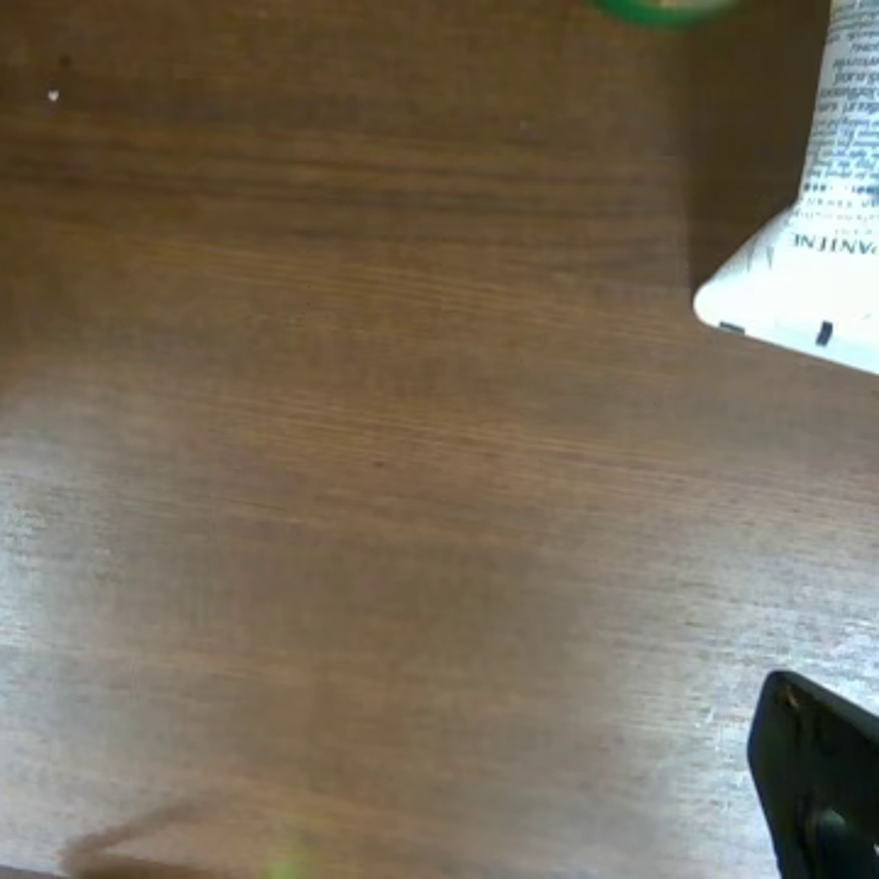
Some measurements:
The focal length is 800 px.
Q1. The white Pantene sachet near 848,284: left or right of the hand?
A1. Right.

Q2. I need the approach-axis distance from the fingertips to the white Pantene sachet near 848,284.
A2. 131 millimeters.

